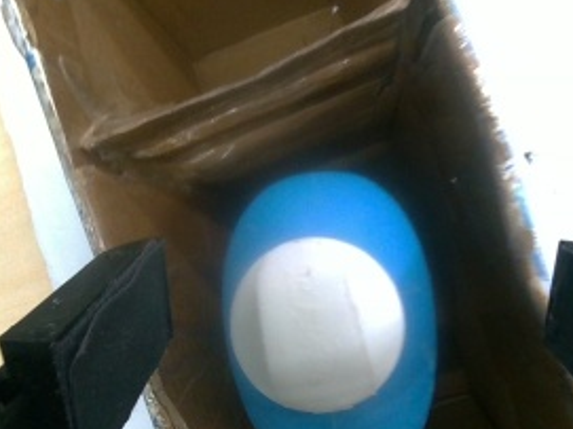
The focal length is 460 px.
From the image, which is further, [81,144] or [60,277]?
[60,277]

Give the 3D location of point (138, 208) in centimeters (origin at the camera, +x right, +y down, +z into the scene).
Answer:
(-4.5, -0.2, 14.5)

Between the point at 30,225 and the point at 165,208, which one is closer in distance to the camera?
the point at 165,208

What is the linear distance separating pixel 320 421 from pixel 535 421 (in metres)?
0.078

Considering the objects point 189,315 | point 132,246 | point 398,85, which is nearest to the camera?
point 132,246

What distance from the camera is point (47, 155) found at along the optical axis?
12.45 inches

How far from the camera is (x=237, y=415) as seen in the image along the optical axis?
0.147m

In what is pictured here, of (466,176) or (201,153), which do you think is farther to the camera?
(201,153)

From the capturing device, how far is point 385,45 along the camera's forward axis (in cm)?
13.0

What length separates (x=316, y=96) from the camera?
0.155m

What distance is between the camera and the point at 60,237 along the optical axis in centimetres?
31.2

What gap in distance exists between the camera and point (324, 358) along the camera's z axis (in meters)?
0.079

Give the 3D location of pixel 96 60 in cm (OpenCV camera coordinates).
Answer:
(-6.3, -5.1, 15.8)

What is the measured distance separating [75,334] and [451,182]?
0.396 feet

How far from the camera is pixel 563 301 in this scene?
84mm

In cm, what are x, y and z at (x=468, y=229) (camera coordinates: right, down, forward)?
(5.8, 0.5, 14.3)

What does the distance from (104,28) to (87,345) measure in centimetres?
14.6

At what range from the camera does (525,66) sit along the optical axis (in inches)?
10.46

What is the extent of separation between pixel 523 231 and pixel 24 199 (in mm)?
326

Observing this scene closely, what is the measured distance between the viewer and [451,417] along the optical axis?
0.767ft

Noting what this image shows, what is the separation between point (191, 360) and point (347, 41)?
0.329 ft

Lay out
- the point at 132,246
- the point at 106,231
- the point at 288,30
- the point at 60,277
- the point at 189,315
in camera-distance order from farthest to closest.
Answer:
1. the point at 60,277
2. the point at 288,30
3. the point at 189,315
4. the point at 106,231
5. the point at 132,246

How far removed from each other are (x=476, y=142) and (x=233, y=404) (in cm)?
10.8
